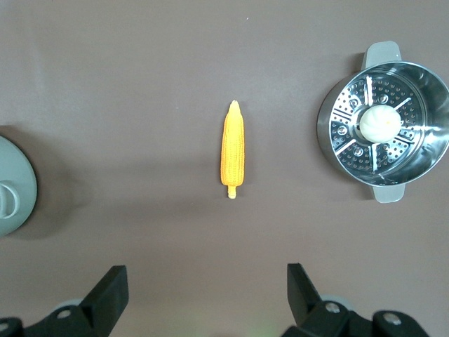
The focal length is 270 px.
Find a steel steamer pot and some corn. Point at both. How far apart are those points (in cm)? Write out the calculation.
Steel steamer pot: at (382, 126), depth ≈ 53.7 cm
Corn: at (233, 144), depth ≈ 56.4 cm
Gap across the image ≈ 29.9 cm
Depth gap = 56.4 − 53.7 = 2.7 cm
Total distance = √(gap across the image² + depth gap²) = √(29.9² + 2.7²) = 30.0 cm
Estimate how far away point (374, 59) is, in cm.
50.1
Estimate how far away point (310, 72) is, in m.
0.573
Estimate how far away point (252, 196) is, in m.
0.623
